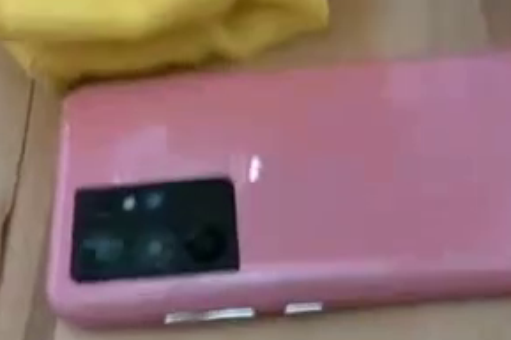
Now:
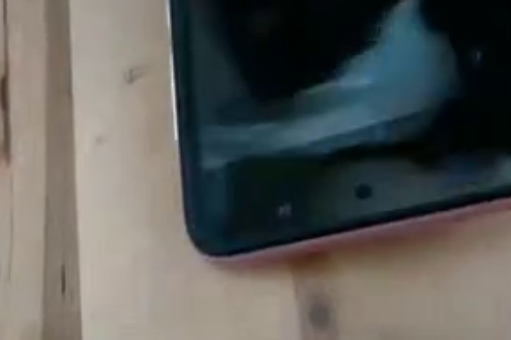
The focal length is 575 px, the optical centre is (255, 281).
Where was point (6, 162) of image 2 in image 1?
out of view
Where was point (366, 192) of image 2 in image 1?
moved
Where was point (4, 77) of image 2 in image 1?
[7, 218]
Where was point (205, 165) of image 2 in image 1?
moved
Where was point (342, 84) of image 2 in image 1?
moved
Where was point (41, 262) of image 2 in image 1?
out of view
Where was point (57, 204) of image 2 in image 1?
out of view
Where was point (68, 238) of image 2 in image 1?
out of view
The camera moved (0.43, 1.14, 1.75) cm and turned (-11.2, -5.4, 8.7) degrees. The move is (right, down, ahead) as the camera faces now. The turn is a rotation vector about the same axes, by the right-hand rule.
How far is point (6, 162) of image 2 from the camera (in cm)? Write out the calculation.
In image 1: out of view, so can't triangulate
Depth by eye ≈ 13.5 cm
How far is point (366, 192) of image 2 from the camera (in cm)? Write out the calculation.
In image 1: it moved, so can't triangulate
Depth by eye ≈ 10.4 cm
